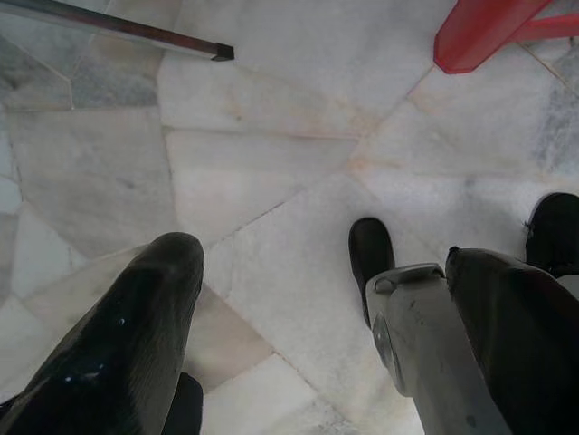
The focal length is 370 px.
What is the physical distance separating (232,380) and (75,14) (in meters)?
0.609

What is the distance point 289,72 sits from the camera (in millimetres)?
614

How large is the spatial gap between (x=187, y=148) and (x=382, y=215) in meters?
0.357

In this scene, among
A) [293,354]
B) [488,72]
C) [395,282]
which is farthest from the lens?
[293,354]

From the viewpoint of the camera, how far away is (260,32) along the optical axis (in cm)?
61.2

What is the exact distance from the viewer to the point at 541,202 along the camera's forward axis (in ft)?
1.906

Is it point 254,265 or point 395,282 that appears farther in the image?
point 254,265

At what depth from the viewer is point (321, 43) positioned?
603 mm

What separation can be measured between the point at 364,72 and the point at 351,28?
0.244 feet

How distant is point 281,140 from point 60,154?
0.420 m

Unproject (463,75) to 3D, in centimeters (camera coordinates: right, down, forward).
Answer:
(27.4, -22.2, 58.1)

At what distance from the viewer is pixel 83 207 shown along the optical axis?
0.684 metres

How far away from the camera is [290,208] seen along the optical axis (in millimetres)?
634

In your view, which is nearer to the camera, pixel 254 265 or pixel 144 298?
pixel 144 298

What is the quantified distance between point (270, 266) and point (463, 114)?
40.8cm

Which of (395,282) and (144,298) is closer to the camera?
(144,298)

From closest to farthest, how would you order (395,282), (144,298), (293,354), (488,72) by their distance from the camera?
(144,298), (395,282), (488,72), (293,354)

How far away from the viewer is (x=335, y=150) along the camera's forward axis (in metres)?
0.617

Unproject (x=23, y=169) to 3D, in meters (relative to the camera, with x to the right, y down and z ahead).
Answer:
(-0.514, -0.086, 0.696)

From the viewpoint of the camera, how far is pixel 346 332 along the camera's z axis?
634mm

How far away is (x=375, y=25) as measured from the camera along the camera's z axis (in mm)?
591

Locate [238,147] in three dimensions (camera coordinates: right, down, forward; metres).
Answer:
(-0.093, -0.117, 0.635)

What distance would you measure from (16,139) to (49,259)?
23.7 centimetres
